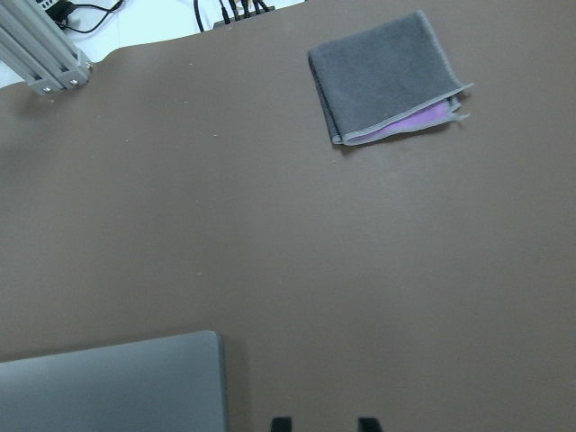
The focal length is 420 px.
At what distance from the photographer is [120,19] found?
2.146 feet

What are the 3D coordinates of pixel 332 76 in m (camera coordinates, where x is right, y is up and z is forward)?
(0.044, 0.139, 0.418)

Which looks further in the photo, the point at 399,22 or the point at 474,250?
the point at 399,22

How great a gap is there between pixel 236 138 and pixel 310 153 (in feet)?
0.26

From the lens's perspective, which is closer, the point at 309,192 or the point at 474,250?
the point at 474,250

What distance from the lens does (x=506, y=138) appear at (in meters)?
0.38

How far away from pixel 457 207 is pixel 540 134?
0.10 m

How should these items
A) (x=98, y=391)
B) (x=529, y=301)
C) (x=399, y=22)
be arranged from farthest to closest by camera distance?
(x=399, y=22) → (x=98, y=391) → (x=529, y=301)

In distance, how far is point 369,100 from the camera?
40.4 centimetres

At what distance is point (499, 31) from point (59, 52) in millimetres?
454

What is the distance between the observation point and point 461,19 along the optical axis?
429 mm

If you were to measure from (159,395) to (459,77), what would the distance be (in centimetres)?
40.0

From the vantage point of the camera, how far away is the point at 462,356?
1.068 ft

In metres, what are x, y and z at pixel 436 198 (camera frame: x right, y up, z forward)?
(0.132, 0.014, 0.371)

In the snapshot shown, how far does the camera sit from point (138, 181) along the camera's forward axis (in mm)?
429

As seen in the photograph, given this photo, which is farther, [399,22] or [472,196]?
[399,22]

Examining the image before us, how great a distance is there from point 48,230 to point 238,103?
0.24 m

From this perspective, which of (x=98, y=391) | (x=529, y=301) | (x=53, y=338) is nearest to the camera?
(x=529, y=301)

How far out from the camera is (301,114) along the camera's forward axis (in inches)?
16.67

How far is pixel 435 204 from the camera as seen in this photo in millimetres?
370

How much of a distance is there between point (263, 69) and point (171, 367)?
0.31 meters

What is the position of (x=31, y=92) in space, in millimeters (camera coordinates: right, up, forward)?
(-306, 146, 493)

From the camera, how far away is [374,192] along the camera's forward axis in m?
0.38
